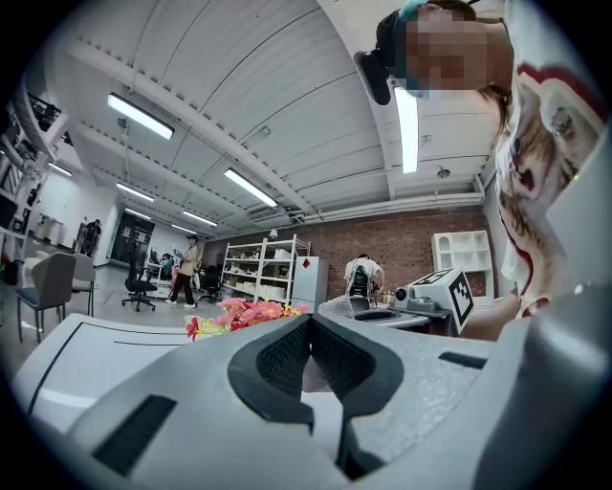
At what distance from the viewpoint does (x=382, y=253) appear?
9.048 feet

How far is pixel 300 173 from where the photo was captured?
2.60 m

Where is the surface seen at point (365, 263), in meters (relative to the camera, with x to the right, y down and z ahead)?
(0.885, 0.310, 2.113)

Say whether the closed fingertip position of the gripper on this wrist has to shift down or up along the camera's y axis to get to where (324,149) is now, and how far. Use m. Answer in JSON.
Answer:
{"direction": "up", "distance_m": 1.512}

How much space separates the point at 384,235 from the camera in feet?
9.21

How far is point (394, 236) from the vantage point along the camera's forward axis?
2.70 metres

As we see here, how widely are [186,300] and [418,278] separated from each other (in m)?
4.97

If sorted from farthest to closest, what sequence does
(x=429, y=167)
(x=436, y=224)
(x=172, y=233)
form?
(x=172, y=233)
(x=436, y=224)
(x=429, y=167)

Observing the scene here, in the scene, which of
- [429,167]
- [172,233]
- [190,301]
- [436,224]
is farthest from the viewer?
[172,233]

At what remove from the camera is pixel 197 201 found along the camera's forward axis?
3.87m

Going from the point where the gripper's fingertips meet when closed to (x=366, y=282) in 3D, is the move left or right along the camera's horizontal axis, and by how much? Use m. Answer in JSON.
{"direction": "right", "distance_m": 0.850}

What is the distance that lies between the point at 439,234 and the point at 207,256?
24.527ft

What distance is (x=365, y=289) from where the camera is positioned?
1960 mm

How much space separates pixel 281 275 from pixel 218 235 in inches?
165.19

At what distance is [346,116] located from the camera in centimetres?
143.7

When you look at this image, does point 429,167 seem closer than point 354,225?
Yes

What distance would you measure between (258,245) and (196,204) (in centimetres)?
273.7

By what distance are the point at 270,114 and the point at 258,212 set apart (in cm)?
282.2

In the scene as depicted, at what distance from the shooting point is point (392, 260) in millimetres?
2608

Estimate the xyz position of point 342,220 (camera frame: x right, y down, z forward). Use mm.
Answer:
(845, -551, 3414)

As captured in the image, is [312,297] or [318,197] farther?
[318,197]

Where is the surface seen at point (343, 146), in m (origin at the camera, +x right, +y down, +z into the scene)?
(0.541, -1.455, 1.914)

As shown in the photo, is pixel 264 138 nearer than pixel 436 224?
Yes

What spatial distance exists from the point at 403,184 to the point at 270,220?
3482 millimetres

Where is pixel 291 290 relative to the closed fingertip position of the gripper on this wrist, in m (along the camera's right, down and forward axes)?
(-0.378, 0.996, 3.011)

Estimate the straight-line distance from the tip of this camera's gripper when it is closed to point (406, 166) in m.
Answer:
2.26

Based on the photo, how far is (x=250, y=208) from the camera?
13.332 ft
